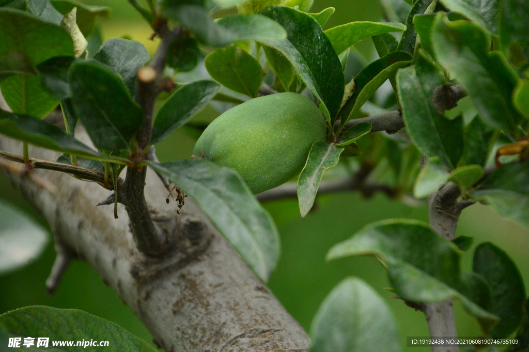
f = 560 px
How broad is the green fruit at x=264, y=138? About 4.3cm, judging by the image.
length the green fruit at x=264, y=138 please Roughly 6.4cm at its longest.
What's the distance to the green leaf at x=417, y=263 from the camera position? 22.0cm or so.
